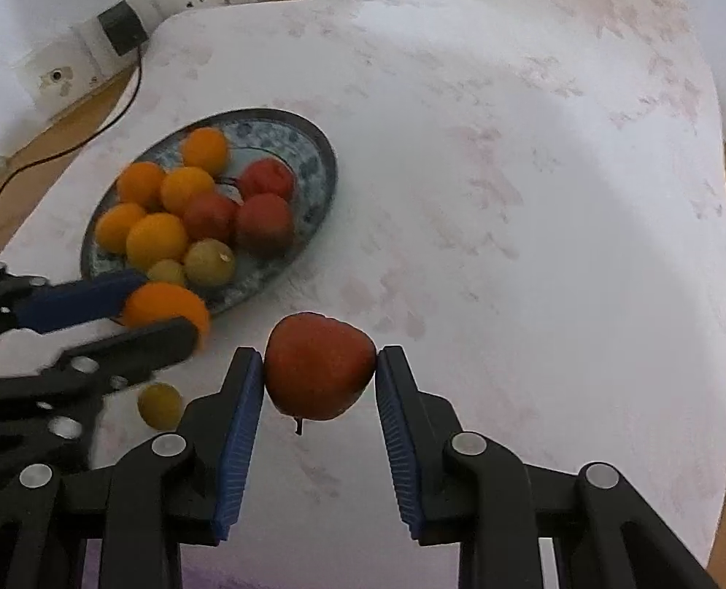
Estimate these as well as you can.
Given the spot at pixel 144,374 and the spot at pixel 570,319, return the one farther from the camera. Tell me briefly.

Looks like the spot at pixel 570,319.

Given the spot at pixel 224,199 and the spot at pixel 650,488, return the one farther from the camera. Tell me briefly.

Looks like the spot at pixel 224,199.

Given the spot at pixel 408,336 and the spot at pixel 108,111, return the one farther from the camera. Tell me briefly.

Looks like the spot at pixel 108,111.

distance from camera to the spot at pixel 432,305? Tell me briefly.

About 8.3 in.

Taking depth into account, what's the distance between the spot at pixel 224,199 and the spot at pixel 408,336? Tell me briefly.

Estimated: 4.8 in.

